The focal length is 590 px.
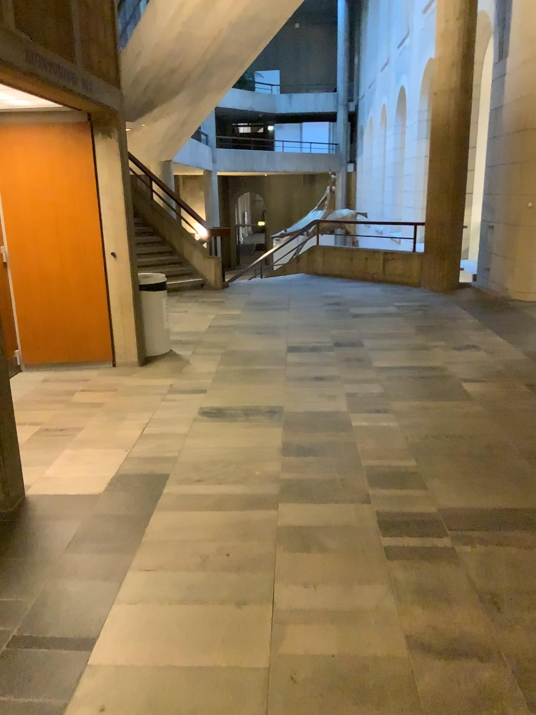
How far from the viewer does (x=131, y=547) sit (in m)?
2.55

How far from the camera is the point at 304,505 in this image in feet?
9.38

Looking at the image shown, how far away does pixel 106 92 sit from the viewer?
418cm

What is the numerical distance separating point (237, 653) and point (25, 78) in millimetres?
3169

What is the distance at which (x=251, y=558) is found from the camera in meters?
2.45

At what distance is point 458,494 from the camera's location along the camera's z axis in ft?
9.65

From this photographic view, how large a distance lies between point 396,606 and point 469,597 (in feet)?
0.91

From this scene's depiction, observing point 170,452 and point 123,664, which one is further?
point 170,452

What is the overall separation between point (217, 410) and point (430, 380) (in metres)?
1.72

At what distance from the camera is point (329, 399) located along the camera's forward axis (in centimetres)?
427

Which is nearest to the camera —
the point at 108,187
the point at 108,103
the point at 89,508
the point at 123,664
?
the point at 123,664

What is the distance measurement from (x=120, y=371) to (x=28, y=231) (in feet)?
4.47

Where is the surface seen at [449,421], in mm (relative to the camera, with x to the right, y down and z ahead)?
(1186, 468, 3852)

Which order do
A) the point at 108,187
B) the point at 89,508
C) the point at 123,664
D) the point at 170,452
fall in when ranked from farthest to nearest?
the point at 108,187, the point at 170,452, the point at 89,508, the point at 123,664

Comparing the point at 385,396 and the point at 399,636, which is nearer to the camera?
the point at 399,636

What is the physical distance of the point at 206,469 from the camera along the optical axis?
10.7 ft

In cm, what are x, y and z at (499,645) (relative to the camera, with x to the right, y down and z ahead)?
(77, 98, 196)

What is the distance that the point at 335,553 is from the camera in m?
2.47

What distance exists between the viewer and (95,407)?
4.16m

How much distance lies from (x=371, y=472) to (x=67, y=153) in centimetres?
348

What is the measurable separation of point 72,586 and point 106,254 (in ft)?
10.5

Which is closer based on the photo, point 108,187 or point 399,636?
point 399,636

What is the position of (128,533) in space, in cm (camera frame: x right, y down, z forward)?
(-62, 82, 265)
